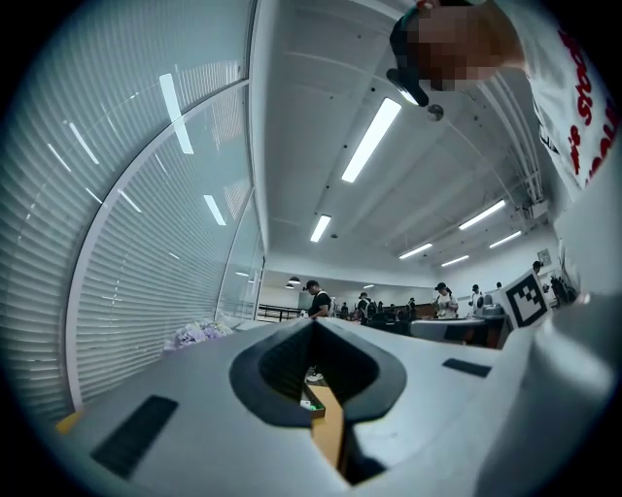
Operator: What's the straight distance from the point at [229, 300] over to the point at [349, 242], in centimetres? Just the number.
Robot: 434.6
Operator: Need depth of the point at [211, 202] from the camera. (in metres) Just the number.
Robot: 0.763
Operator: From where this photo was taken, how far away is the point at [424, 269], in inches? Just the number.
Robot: 210.8
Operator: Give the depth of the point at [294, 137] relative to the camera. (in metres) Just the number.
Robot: 2.038
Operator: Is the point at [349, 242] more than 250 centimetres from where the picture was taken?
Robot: Yes
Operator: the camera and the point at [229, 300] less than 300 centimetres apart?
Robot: Yes
